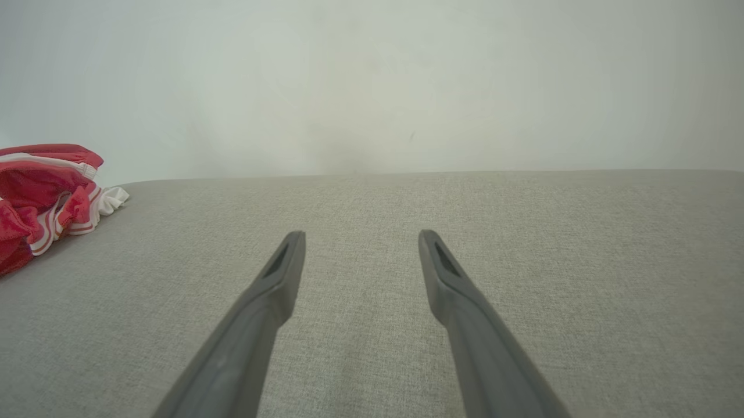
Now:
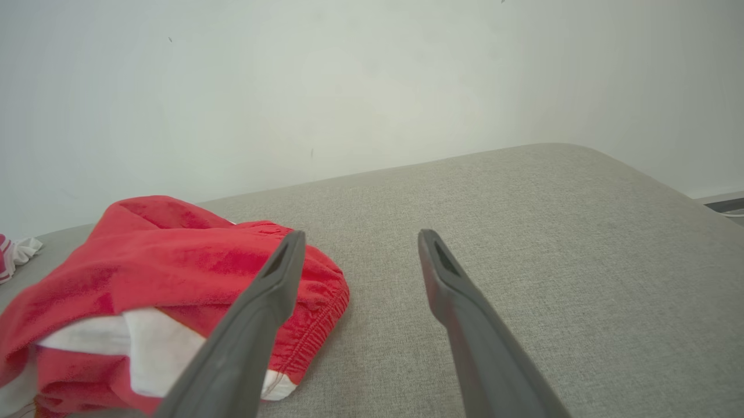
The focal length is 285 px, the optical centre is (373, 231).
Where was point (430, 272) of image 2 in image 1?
on the gripper
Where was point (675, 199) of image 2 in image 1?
out of view
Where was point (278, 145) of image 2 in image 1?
[378, 123]
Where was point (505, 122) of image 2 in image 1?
[678, 133]
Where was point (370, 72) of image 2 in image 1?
[513, 45]
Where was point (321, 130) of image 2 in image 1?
[433, 111]
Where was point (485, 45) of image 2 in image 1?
[681, 27]
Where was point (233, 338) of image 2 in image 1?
on the gripper
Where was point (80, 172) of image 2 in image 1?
[175, 124]
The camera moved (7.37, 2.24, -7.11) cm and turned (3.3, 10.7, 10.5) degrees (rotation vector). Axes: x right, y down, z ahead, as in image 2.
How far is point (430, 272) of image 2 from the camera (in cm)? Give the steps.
Match in image 1: it moves with the camera, so can't triangulate
Depth by eye ≈ 9.0 cm
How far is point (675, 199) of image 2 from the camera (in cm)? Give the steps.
Match in image 1: out of view, so can't triangulate
Depth by eye ≈ 26.7 cm
